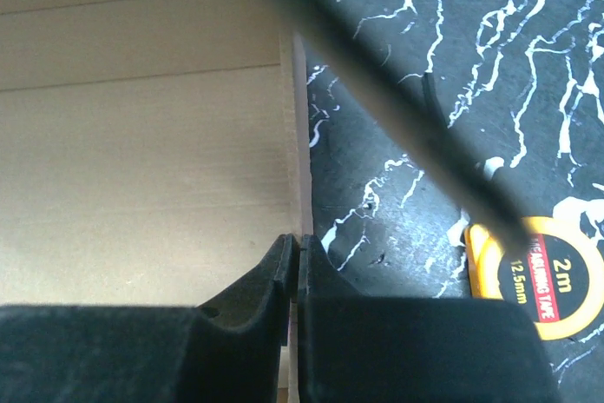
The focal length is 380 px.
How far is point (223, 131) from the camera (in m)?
0.21
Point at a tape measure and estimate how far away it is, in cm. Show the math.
Position in the image: (552, 280)
Edge pixels: (531, 217), (545, 338)
Size in the image = √((545 - 531)² + (338 - 217)²) = 122 px
Physical size ≈ 5.5 cm
Distance = focal length × physical size / size in the image = 380 × 5.5 / 122 = 17.1 cm
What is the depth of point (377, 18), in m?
0.21
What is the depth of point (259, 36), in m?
0.19
